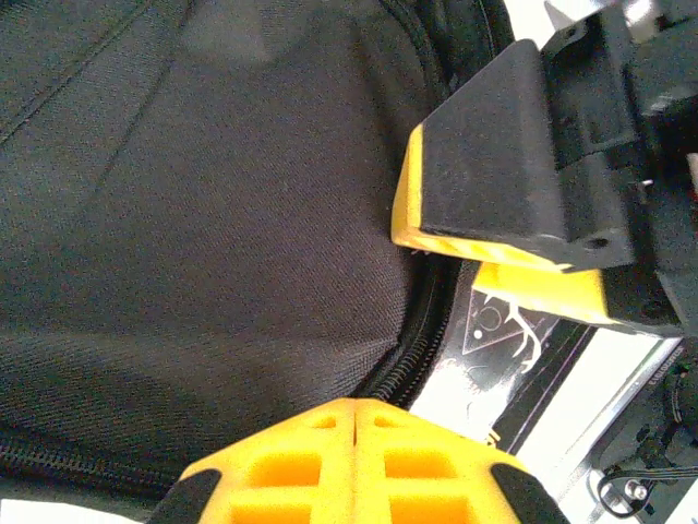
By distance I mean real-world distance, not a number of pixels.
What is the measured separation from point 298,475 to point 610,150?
9.0cm

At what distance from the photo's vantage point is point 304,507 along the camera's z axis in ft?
0.195

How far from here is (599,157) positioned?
0.299 feet

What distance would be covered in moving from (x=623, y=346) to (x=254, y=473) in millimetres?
347

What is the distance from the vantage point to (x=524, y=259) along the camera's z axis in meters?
0.104

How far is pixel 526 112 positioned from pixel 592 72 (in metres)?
0.018

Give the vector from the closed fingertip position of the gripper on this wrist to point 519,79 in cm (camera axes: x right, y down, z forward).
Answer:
(4.2, -8.1, 1.6)

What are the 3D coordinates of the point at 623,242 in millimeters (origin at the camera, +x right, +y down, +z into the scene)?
(57, -3, 89)

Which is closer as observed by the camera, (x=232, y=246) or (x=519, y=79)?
(x=519, y=79)

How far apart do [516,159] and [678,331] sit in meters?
0.084

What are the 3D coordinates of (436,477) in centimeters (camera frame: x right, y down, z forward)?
(1.5, 3.7, 7.2)

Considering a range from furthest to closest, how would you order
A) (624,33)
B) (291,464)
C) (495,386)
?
(495,386), (624,33), (291,464)

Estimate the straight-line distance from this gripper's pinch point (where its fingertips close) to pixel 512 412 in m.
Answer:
0.236

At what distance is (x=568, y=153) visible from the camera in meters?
0.097

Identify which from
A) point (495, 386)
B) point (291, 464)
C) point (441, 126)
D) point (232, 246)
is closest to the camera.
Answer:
point (291, 464)

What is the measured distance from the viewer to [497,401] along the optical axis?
0.290 m

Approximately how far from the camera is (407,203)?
0.126 m

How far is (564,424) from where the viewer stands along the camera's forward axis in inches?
12.21

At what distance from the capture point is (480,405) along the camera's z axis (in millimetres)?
287

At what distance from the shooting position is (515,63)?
0.111 metres

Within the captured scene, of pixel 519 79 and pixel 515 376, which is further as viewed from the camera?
pixel 515 376

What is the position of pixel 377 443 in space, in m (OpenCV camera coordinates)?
(0.005, 0.031, 0.071)

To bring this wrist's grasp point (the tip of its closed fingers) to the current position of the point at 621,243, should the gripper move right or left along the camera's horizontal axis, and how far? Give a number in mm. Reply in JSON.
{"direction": "right", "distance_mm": 55}

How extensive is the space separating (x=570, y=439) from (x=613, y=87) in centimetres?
29.2

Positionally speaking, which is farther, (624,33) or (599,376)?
(599,376)

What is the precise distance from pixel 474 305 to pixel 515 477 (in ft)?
0.801

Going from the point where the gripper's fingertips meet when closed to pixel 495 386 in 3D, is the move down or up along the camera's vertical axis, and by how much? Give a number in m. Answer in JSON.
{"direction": "down", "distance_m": 0.052}
